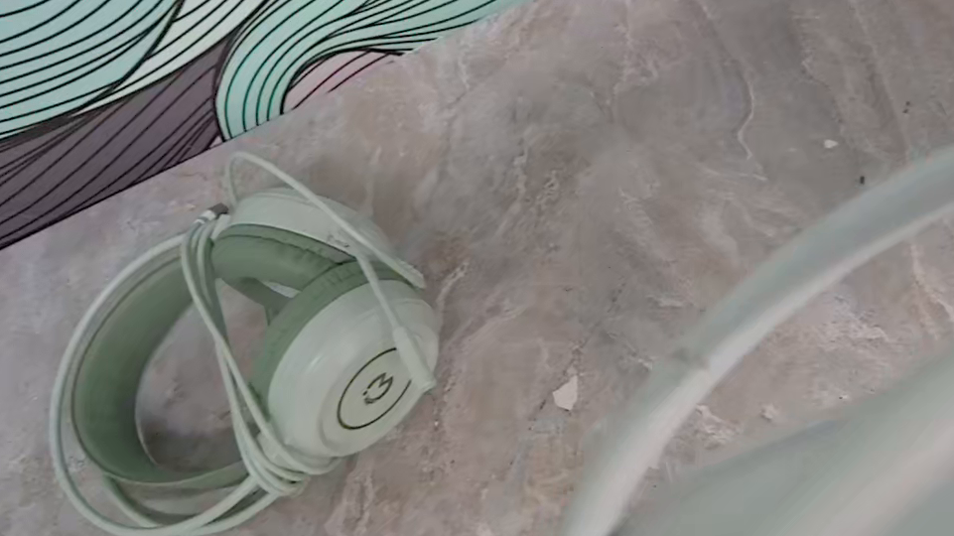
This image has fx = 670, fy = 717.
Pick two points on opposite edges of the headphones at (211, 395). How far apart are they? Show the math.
Physical size ≈ 24.0 cm
Opposite edges: (90, 521), (376, 227)
Size in pixels = √((376 - 90)² + (521 - 227)²) = 410 px
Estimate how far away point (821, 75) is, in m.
0.49
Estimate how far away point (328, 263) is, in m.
0.35
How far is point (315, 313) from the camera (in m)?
0.33
